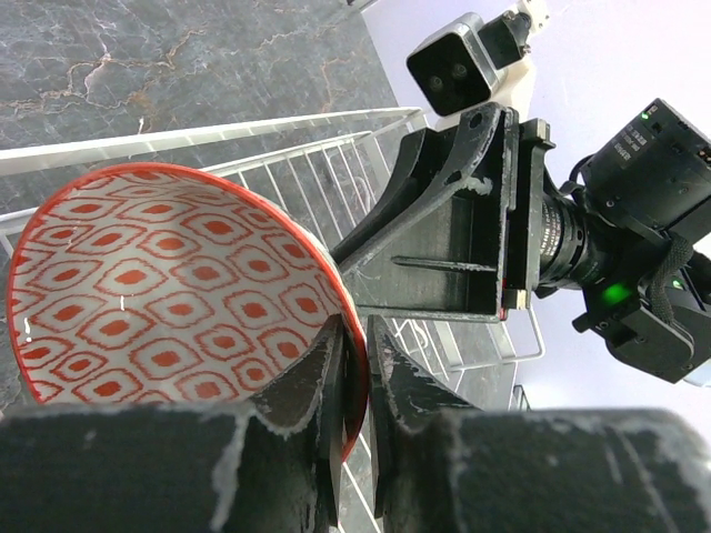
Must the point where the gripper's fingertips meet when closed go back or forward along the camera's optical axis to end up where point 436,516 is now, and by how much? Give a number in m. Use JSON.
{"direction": "back", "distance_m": 0.106}

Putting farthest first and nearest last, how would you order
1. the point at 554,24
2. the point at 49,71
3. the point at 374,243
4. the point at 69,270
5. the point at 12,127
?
the point at 554,24 > the point at 49,71 > the point at 12,127 > the point at 374,243 > the point at 69,270

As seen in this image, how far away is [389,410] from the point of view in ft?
0.24

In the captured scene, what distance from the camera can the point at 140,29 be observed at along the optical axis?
28.5 centimetres

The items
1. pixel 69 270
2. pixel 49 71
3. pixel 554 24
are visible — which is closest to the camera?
pixel 69 270

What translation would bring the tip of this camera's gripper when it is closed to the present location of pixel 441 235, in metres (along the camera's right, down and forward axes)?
(0.038, -0.032, 0.045)

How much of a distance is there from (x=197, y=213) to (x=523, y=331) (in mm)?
716

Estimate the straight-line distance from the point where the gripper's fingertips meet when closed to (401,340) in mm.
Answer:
333

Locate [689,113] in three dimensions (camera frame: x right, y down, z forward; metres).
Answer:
(0.439, -0.204, 0.576)

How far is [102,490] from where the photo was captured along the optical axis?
0.099 ft

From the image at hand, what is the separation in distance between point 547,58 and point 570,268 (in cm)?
49.7

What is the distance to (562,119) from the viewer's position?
0.63 metres

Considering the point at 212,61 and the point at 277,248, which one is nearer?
the point at 277,248

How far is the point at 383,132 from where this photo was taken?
585 mm

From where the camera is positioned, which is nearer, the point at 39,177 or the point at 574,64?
the point at 39,177

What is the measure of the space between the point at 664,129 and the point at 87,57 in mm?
316

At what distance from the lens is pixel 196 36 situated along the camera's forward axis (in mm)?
329

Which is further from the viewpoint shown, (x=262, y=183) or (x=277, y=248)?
(x=262, y=183)

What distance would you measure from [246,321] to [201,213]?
1.70 inches

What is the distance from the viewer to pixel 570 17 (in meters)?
0.59

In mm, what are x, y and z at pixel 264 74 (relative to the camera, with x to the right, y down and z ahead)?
(-89, -174, 394)

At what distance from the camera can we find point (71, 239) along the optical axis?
0.14 meters

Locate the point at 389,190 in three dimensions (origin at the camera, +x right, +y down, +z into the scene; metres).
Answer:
(0.014, -0.039, 0.225)

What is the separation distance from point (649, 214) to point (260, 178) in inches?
10.54

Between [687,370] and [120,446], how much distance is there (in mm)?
328

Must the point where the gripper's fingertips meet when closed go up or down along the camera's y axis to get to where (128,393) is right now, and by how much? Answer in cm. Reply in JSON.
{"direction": "down", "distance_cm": 2.8}

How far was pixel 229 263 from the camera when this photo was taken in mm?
158
